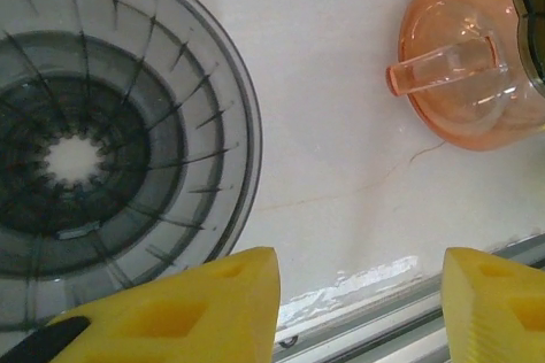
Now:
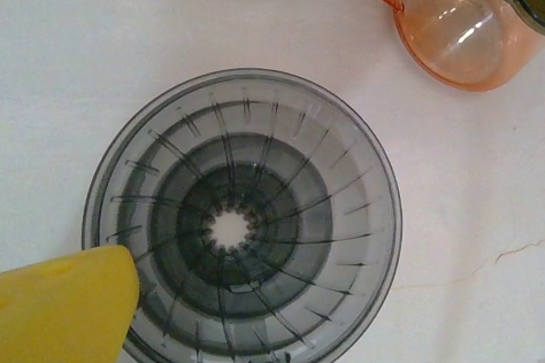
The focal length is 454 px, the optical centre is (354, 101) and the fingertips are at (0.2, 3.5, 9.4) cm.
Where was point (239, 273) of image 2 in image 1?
[75, 214]
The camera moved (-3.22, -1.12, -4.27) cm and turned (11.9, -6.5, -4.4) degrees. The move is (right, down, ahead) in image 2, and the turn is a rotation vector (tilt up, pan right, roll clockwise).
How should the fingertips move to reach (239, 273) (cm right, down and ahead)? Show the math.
Match in image 1: (75, 214)
Lens distortion: small
Corrected for the turn = (75, 214) rotated by (-11.9, 6.5, 4.4) degrees = (114, 289)
Shift in x = 114 − 239 = -125 px
Pixels from centre = 114 − 354 = -240 px
Depth = (focal length × move right − pixels from centre × move ahead) ÷ shift = (454 × (-3.22) − (-240) × (-4.27)) ÷ (-125) = (-1461.88 − 1024.8) ÷ (-125) = -2486.68 ÷ (-125) = 19.9 cm
Right of the camera = (x − centre x) × depth ÷ focal length = (239 − 354) × 19.9 ÷ 454 = -5.0 cm
Down from the camera = (y − centre y) × depth ÷ focal length = (273 − 101) × 19.9 ÷ 454 = 7.5 cm
From the fingertips = (right, down, depth) − fingertips = (-5.0, 7.5, 19.9) − (0.2, 3.5, 9.4) = (-5.2, 4.0, 10.5) cm
Between the fingers? no
